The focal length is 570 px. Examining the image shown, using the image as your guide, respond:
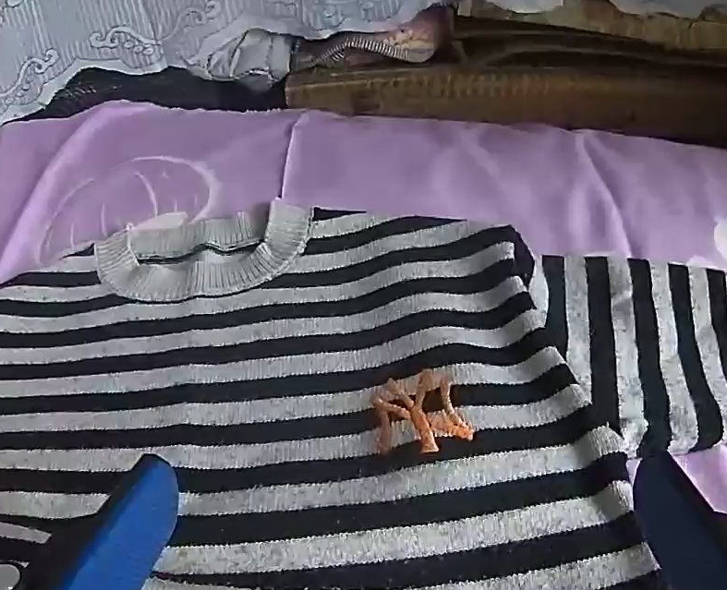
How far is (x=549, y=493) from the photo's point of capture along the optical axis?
227 mm

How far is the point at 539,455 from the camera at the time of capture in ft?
0.790

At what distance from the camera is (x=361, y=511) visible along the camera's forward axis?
0.228 meters

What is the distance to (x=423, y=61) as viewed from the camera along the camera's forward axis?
60.9cm

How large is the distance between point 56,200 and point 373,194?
0.278 m

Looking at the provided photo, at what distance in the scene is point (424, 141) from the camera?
0.437 metres

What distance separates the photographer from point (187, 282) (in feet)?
1.172

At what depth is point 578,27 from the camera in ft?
1.780

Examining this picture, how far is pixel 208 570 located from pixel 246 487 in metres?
0.043

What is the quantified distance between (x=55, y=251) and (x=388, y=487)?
0.320 meters

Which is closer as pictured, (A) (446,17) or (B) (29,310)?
(B) (29,310)

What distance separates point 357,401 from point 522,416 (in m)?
0.082

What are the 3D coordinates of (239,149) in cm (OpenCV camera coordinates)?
(-10.1, -11.8, 44.7)

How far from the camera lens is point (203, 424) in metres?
0.275

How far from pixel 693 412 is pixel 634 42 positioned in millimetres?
478

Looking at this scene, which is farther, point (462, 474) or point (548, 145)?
point (548, 145)

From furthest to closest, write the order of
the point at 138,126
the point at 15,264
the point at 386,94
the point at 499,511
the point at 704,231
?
the point at 386,94 > the point at 138,126 > the point at 15,264 > the point at 704,231 > the point at 499,511

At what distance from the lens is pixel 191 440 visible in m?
0.266

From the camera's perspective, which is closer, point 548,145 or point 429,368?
point 429,368

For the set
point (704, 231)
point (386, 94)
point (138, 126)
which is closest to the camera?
point (704, 231)

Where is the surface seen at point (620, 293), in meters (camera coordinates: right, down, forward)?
(0.156, -0.001, 0.323)

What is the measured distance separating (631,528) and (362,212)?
0.859 feet

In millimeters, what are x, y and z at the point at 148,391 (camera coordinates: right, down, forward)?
(-117, 52, 292)
